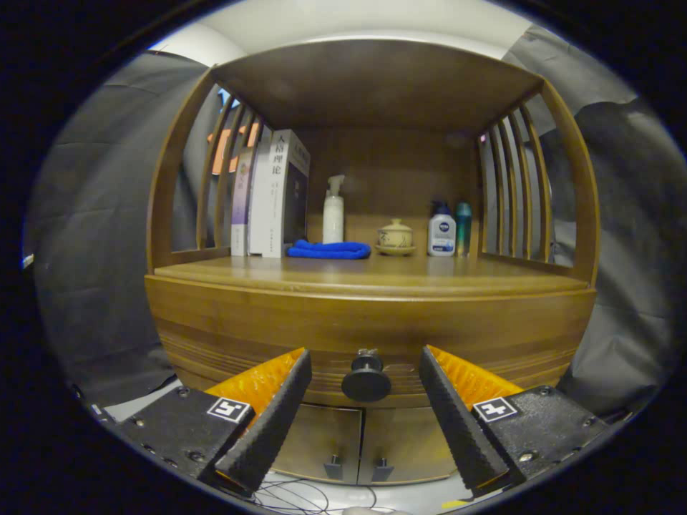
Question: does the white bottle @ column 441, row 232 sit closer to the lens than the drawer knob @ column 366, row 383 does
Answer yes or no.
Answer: no

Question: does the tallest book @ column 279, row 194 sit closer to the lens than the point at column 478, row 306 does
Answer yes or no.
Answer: no

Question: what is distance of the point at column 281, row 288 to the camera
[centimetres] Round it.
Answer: around 19 centimetres

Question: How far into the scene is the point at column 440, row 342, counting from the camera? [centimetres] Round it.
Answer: around 17 centimetres

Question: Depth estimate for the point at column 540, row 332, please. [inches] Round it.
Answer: around 6 inches

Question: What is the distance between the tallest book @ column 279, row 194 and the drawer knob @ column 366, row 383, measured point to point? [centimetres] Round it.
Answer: around 34 centimetres

